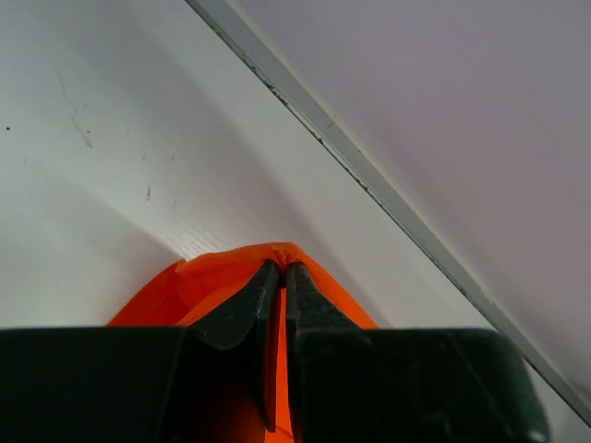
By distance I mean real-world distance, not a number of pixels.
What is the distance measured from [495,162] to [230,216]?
226 mm

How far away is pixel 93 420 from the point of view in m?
0.029

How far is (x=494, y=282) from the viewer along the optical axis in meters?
0.470

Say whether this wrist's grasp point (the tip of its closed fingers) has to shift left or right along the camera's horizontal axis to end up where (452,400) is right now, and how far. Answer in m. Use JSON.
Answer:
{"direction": "right", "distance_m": 0.019}

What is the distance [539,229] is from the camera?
339mm

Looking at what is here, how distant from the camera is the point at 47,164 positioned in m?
0.229

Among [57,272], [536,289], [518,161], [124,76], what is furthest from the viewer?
[536,289]

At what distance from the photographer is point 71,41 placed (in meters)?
0.237

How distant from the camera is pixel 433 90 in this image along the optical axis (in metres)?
0.275

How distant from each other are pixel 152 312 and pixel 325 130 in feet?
0.756

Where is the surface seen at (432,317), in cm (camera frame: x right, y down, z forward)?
(15.7, 10.5, 41.9)

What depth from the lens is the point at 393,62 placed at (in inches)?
10.76

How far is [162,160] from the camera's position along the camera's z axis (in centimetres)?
26.6

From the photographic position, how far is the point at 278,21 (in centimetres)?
29.9

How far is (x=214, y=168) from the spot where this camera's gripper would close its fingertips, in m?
0.162

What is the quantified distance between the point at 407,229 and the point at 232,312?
14.26 inches

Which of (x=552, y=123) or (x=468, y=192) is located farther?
(x=468, y=192)

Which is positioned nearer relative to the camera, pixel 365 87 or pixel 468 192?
pixel 365 87

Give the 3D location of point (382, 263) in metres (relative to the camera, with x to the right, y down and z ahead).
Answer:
(0.089, 0.039, 0.380)

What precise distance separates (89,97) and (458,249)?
0.419 metres

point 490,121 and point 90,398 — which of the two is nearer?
point 90,398

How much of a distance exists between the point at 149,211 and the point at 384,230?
0.768 feet

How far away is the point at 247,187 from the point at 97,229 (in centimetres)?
11.5

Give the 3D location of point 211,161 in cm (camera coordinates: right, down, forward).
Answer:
(-6.9, -5.1, 28.5)

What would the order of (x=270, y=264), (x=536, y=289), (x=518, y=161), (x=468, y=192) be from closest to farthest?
(x=270, y=264) < (x=518, y=161) < (x=468, y=192) < (x=536, y=289)

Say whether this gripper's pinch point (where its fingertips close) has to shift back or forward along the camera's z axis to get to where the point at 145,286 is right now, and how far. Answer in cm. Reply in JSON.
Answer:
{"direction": "forward", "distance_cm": 10.7}

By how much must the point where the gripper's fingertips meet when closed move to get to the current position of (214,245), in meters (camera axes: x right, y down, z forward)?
(-0.060, -0.001, 0.136)
